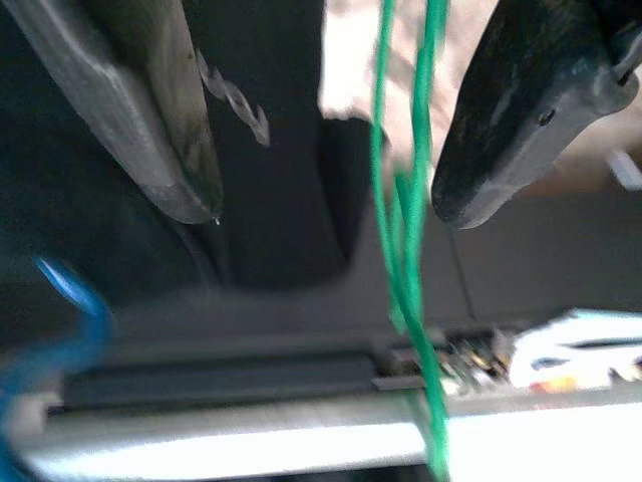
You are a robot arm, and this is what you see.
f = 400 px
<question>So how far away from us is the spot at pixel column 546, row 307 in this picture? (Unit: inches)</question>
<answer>34.8 in</answer>
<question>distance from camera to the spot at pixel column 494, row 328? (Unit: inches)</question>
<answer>35.1 in</answer>
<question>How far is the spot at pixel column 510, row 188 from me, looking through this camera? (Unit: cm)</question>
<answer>7.6 cm</answer>
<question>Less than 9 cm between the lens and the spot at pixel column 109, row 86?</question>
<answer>Yes</answer>
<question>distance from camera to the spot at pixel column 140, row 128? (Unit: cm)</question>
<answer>6.2 cm</answer>
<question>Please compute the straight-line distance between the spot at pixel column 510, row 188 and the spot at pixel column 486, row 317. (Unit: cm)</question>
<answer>88.2 cm</answer>
